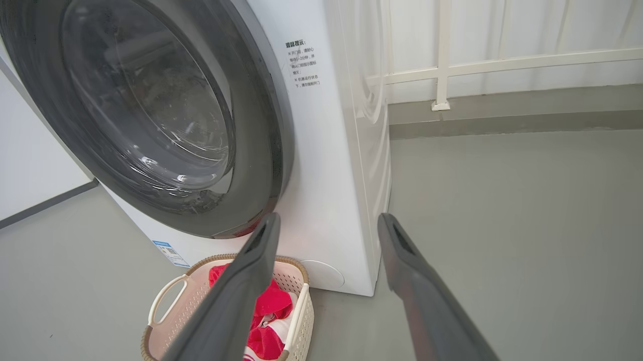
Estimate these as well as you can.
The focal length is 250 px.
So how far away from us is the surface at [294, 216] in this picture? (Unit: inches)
16.6 in
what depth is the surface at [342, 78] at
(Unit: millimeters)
285 mm
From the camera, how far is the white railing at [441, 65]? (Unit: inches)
37.6 in
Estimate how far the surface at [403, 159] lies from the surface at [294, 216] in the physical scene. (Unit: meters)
0.617 m
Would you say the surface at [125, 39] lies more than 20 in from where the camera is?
No
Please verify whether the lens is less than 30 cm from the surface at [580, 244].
No
